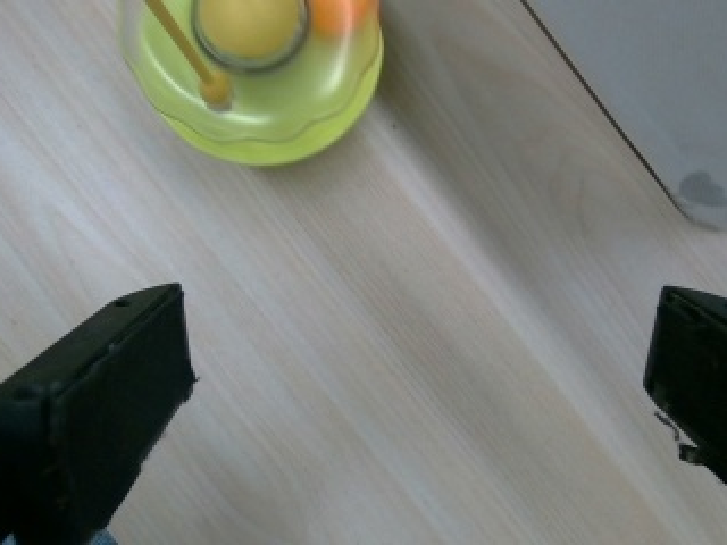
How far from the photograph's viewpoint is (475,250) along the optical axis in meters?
0.21

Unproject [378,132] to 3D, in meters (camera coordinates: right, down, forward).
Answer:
(0.006, -0.060, 0.212)

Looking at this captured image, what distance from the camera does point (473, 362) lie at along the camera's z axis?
212mm

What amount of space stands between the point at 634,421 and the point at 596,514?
4.4cm

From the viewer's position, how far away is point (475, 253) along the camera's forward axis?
213 mm

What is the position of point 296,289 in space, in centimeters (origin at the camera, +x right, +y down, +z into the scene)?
(-2.8, 0.7, 21.0)

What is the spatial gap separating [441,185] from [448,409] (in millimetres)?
97

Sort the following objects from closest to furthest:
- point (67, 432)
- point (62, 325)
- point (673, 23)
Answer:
point (67, 432)
point (673, 23)
point (62, 325)

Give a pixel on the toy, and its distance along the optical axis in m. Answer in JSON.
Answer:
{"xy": [251, 78], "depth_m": 0.159}

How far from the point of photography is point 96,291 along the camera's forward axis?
0.682 ft

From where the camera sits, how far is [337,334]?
0.690 ft

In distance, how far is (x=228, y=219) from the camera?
0.688 feet

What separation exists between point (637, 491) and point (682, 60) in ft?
0.58

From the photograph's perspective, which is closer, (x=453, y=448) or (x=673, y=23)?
(x=673, y=23)

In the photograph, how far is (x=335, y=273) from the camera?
211mm

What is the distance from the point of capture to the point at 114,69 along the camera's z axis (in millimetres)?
209

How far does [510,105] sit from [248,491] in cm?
20.0

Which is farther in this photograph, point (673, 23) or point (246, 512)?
point (246, 512)
